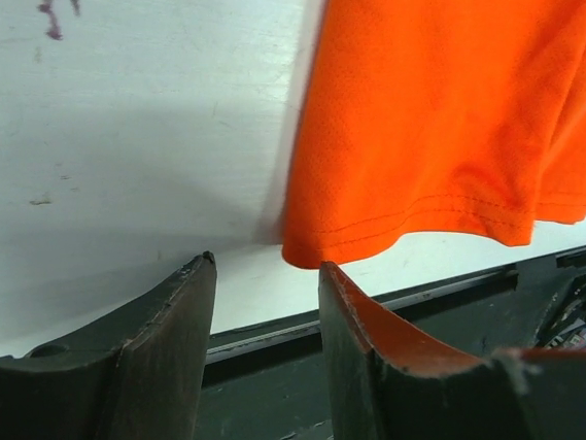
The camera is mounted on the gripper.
1. Which would the camera see as farther away: point (402, 353) or the orange t-shirt near (463, 99)?
the orange t-shirt near (463, 99)
2. Which would the camera see as farther away: point (237, 329) or point (305, 78)?
point (237, 329)
3. Which would the camera see as farther away: point (308, 141) or point (233, 35)?
point (308, 141)
4. I want to know how far point (191, 181) is from the camera.
130 mm
5. Give me the range from the camera to point (187, 169).
127 mm
6. Tell me the distance between the orange t-shirt near (463, 99) and point (233, 35).
99 mm
